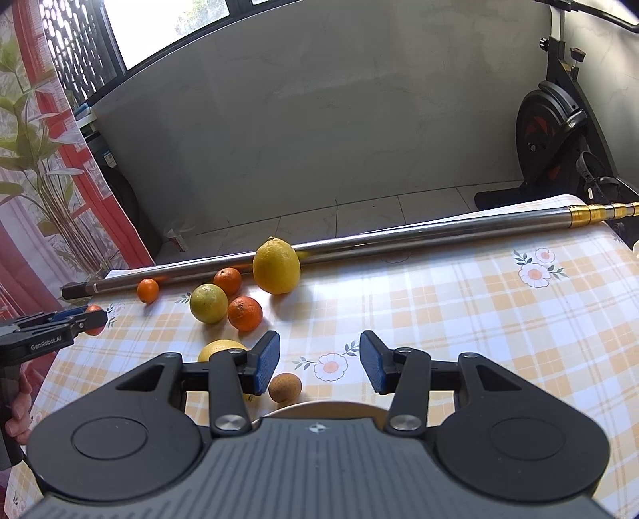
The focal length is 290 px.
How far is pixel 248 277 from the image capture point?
1.309ft

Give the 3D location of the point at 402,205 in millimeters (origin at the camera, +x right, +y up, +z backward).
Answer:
(393, 268, -1314)

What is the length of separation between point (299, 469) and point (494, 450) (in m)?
0.038

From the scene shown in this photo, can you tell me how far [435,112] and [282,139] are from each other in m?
0.690

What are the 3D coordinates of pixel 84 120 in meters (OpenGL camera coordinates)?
(-1.209, 0.743, -1.056)

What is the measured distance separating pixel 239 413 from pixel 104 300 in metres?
0.563

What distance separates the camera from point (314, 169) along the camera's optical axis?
1.341 metres

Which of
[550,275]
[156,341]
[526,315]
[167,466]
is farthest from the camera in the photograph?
[156,341]

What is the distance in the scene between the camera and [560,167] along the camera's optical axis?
72.8 cm

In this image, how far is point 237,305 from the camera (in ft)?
1.024

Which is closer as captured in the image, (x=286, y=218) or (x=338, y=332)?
(x=338, y=332)

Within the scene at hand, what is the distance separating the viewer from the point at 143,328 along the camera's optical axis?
0.374 meters

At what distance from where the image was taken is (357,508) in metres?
0.034

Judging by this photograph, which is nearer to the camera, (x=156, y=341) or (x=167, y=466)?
(x=167, y=466)

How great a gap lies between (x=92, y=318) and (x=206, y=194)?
4.413 ft

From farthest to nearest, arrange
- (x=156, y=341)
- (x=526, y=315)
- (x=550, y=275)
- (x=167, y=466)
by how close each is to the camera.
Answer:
(x=156, y=341)
(x=550, y=275)
(x=526, y=315)
(x=167, y=466)

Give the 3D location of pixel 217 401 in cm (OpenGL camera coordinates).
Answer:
(-2.5, -3.4, -6.5)

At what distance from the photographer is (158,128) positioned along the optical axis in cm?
122.6

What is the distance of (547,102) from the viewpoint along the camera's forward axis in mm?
688

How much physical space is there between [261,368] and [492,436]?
0.077 m

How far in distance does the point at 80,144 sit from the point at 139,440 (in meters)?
1.046

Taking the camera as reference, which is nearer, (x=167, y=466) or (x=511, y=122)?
(x=167, y=466)

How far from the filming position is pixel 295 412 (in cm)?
20.9
